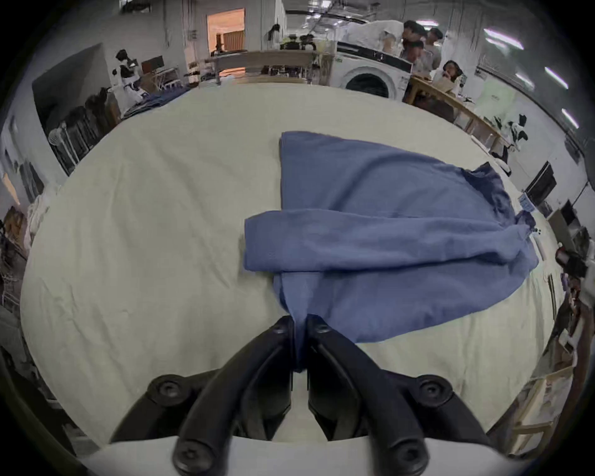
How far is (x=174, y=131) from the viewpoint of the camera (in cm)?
28.2

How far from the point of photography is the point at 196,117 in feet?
1.05

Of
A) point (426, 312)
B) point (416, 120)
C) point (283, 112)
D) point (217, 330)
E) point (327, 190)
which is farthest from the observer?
point (416, 120)

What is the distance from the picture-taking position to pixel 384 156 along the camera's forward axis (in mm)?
248

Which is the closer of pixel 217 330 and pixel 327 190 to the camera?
pixel 217 330

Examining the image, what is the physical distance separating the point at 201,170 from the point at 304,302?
210 millimetres

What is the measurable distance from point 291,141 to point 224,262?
0.20 m

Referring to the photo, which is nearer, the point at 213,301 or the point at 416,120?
the point at 213,301

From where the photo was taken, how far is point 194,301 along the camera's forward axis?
0.415ft

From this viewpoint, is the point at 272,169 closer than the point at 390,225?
No

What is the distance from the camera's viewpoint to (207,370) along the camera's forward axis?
0.330ft

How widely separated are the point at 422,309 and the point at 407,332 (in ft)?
0.10

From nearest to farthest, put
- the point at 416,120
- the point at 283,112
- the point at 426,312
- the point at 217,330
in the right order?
1. the point at 217,330
2. the point at 426,312
3. the point at 283,112
4. the point at 416,120

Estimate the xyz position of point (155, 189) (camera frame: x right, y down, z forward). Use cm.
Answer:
(-19.3, -6.6, 18.7)

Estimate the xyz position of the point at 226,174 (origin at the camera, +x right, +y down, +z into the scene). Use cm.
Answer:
(-8.9, -8.0, 20.5)

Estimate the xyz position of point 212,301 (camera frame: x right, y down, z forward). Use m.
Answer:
(-0.069, 0.051, 0.129)

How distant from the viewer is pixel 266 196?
7.42 inches

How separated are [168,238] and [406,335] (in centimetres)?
25.6

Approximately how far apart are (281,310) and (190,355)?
8.4 centimetres

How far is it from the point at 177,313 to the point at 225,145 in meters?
0.24

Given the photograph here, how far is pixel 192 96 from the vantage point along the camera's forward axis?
46.8 cm

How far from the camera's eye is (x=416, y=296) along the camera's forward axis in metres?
0.15

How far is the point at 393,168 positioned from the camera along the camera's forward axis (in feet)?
0.80
